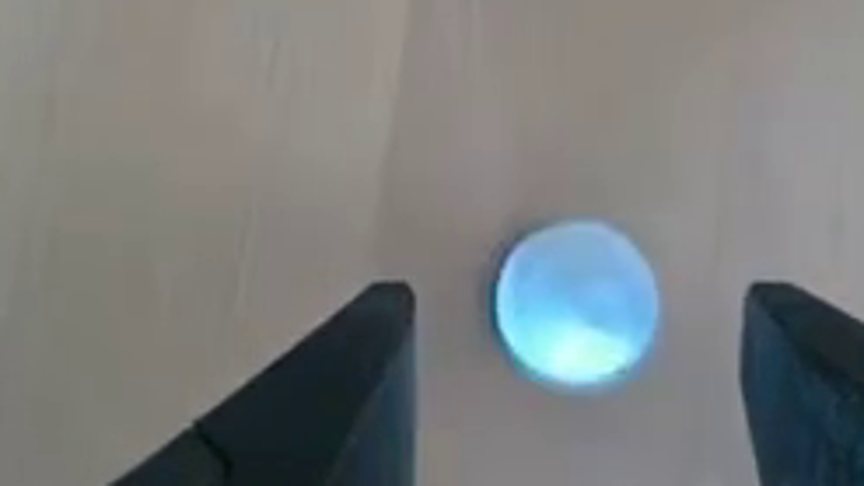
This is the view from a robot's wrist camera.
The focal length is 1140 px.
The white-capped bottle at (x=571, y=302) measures 2.2 cm across.
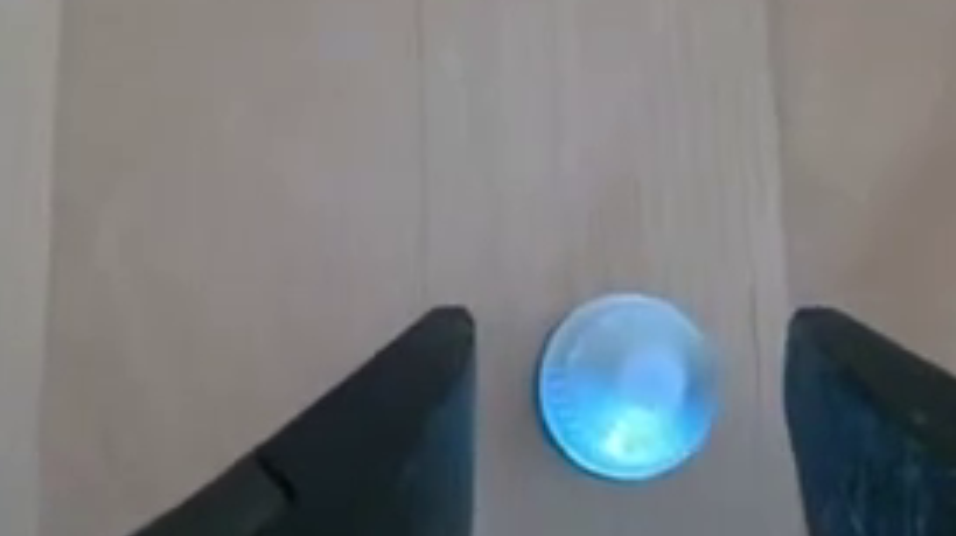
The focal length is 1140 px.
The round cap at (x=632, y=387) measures 2.2 cm across.
